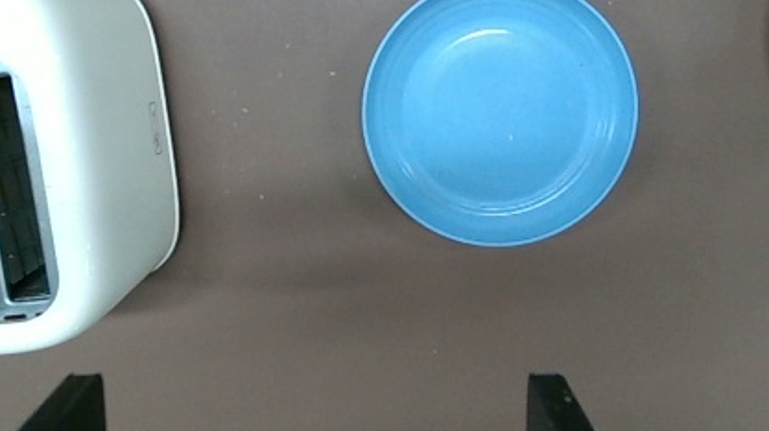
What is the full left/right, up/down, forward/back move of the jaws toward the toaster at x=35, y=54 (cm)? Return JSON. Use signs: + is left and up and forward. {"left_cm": 16.8, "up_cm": 7.7, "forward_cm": 22.9}
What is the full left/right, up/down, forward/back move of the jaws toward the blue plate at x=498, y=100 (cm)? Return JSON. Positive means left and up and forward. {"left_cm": -11.0, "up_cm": 4.3, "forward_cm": 37.5}
